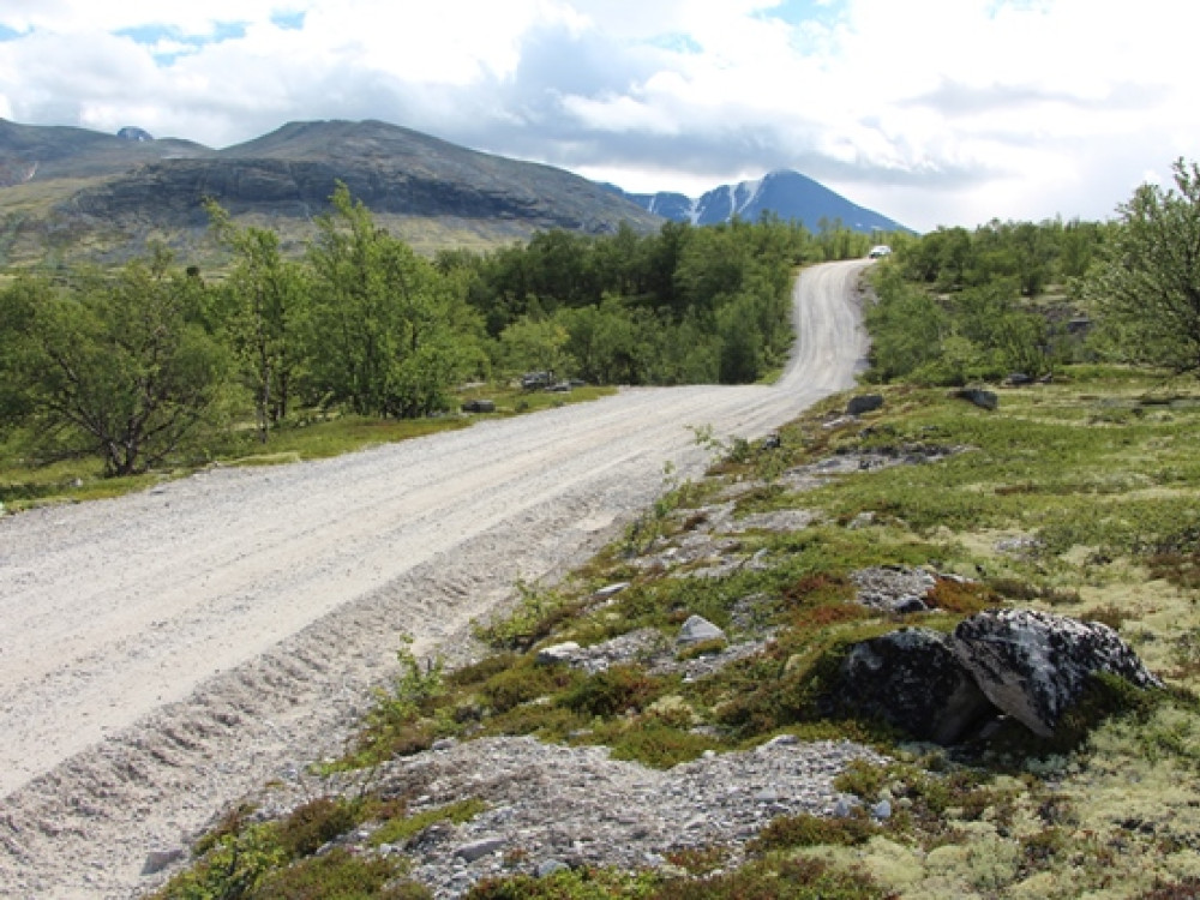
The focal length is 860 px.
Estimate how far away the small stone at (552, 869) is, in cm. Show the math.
Edges: (536, 872), (566, 863)
Actual size: about 33.0 cm
Size in the image = sqrt((566 - 536)^2 + (872 - 863)^2) = 31 px
Distance from the camera = focal length * actual size / size in the image = 860 * 33.0 / 31 = 915.5 cm
